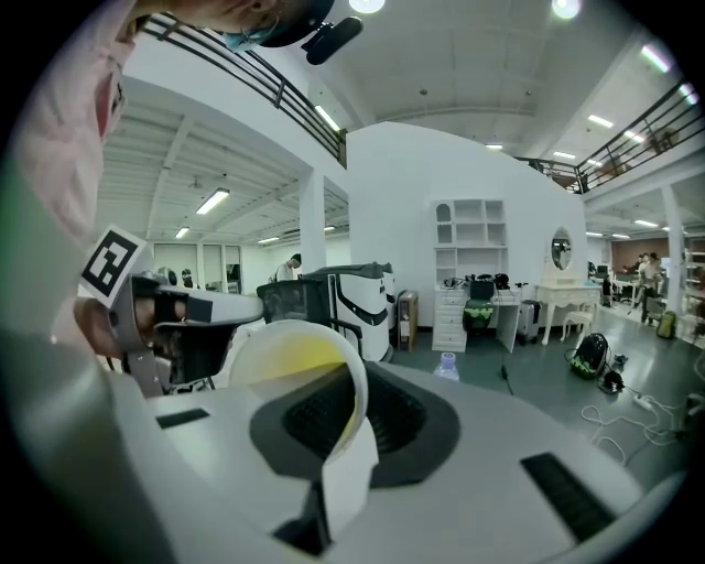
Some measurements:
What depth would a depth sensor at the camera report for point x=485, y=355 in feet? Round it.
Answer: 5
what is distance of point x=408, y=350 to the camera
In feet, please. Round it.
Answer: 6
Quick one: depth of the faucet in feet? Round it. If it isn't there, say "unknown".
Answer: unknown
